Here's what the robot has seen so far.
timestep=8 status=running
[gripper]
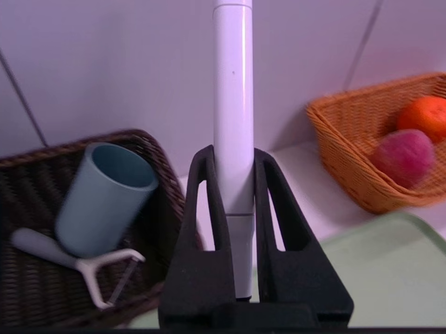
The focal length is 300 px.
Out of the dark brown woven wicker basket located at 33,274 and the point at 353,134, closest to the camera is the dark brown woven wicker basket located at 33,274.
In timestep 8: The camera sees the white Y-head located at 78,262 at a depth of thirty centimetres.
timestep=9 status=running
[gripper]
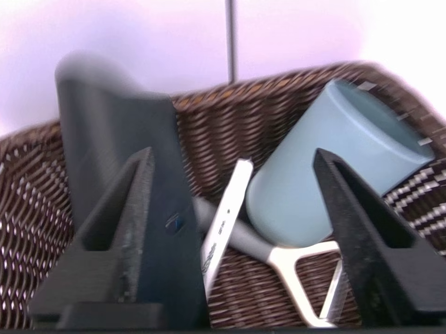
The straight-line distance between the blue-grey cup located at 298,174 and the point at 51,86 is seventeen centimetres.
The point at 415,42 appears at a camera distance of twenty-three centimetres.
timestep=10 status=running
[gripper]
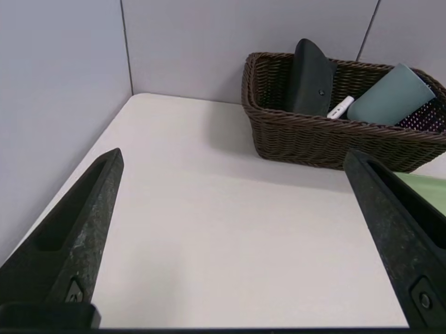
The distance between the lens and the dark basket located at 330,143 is forty-one centimetres.
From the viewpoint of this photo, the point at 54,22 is thirty-four centimetres away.
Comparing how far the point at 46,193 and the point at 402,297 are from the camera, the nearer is the point at 402,297.
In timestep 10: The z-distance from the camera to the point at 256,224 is thirty-seven centimetres.
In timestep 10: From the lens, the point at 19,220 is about thirty-three centimetres away.
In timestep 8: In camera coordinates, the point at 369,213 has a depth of forty-one centimetres.
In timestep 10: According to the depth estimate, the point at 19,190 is thirty-three centimetres from the camera.
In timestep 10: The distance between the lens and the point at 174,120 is fifty-three centimetres.
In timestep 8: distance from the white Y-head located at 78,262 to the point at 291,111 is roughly thirty-three centimetres
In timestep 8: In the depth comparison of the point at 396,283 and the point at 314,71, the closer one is the point at 396,283.
